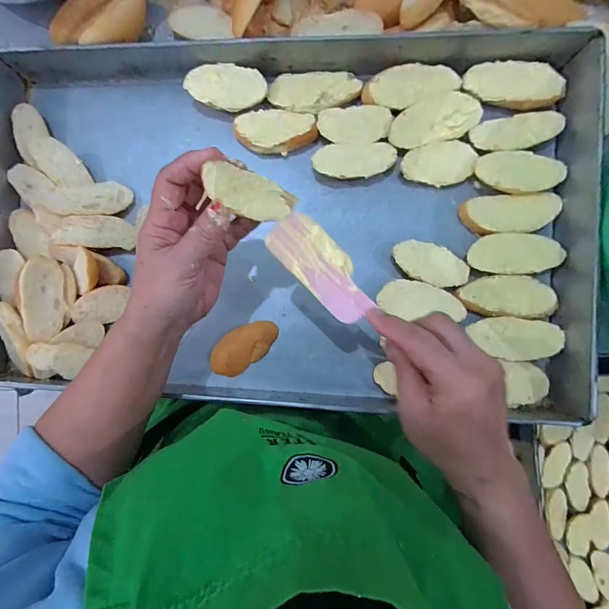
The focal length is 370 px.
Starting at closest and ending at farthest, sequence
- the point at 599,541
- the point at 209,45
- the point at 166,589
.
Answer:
1. the point at 166,589
2. the point at 209,45
3. the point at 599,541

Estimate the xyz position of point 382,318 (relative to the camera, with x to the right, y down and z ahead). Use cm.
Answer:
(5.4, 1.1, 27.6)

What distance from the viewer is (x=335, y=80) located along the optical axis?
0.407 meters

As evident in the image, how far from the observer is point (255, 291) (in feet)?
1.342

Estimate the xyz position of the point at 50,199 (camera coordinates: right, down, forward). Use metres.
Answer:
(-0.281, -0.115, 0.375)

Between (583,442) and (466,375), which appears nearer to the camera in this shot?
(466,375)

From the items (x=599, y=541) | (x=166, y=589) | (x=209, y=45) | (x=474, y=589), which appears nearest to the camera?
(x=166, y=589)

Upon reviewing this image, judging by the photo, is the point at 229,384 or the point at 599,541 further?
the point at 599,541

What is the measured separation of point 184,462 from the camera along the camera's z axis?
0.228 m

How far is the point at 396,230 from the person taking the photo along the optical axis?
1.358ft

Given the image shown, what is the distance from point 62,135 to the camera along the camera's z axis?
0.413 meters

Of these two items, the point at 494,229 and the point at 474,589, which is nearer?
the point at 474,589

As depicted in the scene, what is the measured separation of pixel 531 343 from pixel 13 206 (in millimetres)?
581

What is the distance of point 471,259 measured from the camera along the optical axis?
0.398 m

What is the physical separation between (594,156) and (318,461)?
0.368 m

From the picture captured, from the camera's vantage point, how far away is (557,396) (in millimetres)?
389

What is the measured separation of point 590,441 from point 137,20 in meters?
0.996

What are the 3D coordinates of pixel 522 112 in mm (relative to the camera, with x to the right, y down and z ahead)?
(213, -191, 404)

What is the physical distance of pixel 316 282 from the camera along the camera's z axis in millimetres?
283

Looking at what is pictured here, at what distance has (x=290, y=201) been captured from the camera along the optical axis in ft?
0.929

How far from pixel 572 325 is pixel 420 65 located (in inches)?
11.87

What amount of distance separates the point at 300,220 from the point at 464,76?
0.872ft

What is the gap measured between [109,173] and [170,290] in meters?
0.252
